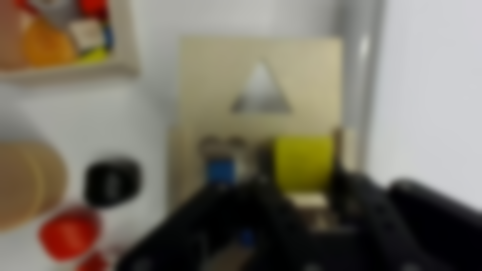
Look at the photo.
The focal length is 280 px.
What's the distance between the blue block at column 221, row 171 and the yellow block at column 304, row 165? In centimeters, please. 16.6 centimetres
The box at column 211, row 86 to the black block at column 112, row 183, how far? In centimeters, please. 16.8 centimetres
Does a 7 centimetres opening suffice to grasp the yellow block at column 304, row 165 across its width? yes
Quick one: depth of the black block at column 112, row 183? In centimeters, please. 29.6 centimetres
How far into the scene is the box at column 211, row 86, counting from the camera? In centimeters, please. 21.2 centimetres
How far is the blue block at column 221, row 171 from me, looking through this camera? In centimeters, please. 30.2 centimetres
